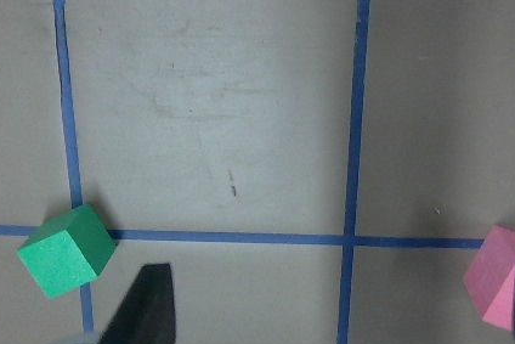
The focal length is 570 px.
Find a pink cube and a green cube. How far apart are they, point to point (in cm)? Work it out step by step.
Pink cube: at (491, 276), depth ≈ 46.8 cm
Green cube: at (67, 252), depth ≈ 45.0 cm
Gap in the image plane ≈ 34.3 cm
Depth gap = 46.8 - 45.0 = 1.8 cm
Distance = sqrt(gap in the image plane^2 + depth gap^2) = sqrt(34.3^2 + 1.8^2) = 34.3 cm
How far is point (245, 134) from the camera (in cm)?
47.4
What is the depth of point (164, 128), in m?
0.473
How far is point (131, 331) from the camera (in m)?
0.112
